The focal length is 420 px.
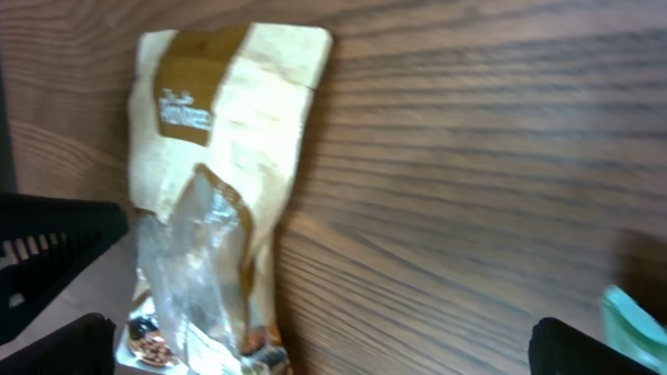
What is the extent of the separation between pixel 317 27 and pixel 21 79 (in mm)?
344

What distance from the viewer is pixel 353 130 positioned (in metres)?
0.192

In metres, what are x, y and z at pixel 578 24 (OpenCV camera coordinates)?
(0.081, -0.054, 0.136)

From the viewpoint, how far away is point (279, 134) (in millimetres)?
199

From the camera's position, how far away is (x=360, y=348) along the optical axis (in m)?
0.213

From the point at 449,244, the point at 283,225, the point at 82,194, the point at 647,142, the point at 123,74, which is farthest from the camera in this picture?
the point at 82,194

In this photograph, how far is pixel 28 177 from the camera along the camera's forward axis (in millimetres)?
414

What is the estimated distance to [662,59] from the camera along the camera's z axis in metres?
0.126

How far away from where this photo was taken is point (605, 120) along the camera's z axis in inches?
5.39

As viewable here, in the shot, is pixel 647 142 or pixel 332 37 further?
pixel 332 37

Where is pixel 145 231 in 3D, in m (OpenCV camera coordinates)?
(-0.113, 0.026, 0.246)

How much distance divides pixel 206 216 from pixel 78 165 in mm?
209

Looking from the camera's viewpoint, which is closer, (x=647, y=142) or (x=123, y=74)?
(x=647, y=142)

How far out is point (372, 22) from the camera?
177mm

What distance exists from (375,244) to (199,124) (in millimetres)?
107

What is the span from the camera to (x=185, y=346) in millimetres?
231

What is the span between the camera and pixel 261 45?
0.655 ft

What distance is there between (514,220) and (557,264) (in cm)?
2.2

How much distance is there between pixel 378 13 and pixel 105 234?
18.4 cm

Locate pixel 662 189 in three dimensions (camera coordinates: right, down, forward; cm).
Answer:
(10.5, 0.1, 13.2)

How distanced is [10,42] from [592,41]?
46.6cm

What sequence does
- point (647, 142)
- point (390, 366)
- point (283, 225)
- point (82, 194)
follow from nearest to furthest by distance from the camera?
point (647, 142) → point (390, 366) → point (283, 225) → point (82, 194)

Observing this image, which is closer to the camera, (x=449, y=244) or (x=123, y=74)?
(x=449, y=244)
